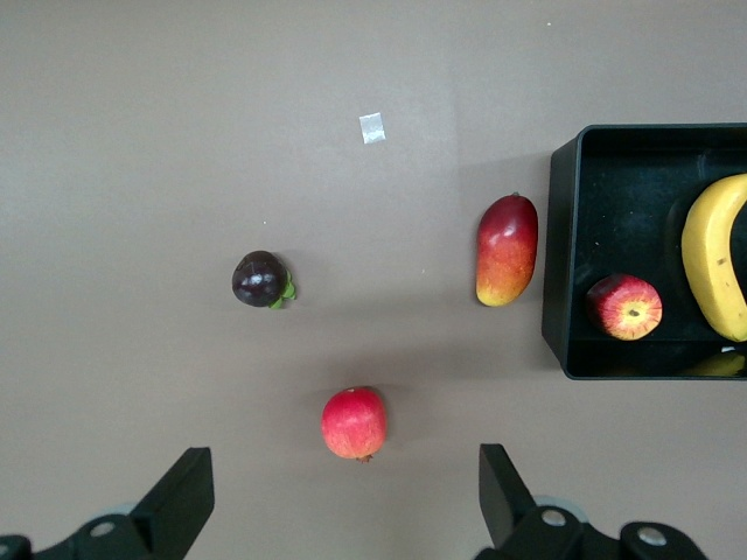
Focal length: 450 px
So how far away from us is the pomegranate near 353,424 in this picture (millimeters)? It's about 495 millimeters away.
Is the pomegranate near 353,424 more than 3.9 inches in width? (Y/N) N
